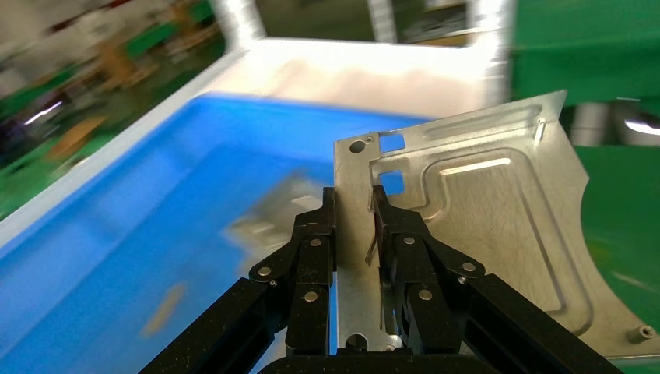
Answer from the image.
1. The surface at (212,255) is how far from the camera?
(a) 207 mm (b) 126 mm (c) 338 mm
c
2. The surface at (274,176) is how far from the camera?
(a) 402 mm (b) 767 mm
a
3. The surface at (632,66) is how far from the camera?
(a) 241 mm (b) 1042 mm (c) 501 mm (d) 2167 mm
b
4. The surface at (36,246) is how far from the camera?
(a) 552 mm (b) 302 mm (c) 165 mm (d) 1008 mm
b
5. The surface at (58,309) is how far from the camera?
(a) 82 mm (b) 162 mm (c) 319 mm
c
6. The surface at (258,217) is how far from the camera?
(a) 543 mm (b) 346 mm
b
